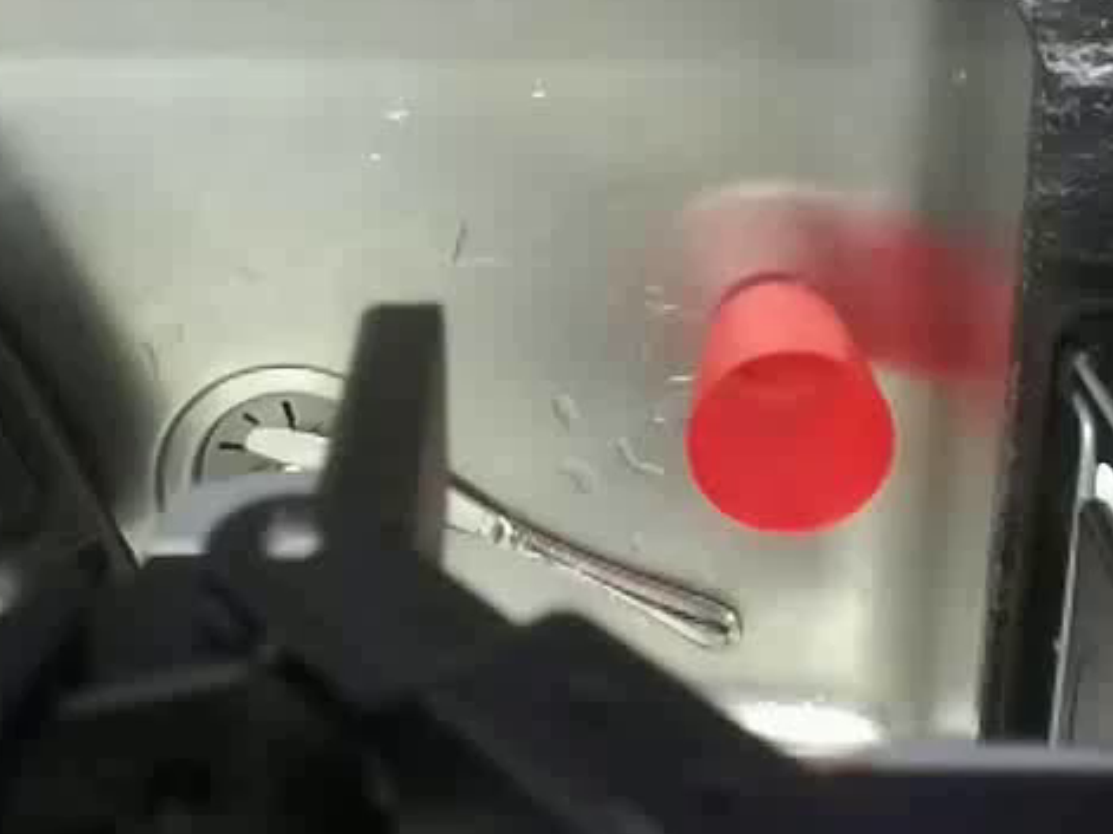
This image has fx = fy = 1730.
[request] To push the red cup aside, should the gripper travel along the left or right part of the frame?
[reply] right
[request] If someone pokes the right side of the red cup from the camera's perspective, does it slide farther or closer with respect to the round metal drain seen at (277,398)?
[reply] closer
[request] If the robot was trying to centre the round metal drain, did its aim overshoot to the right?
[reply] yes
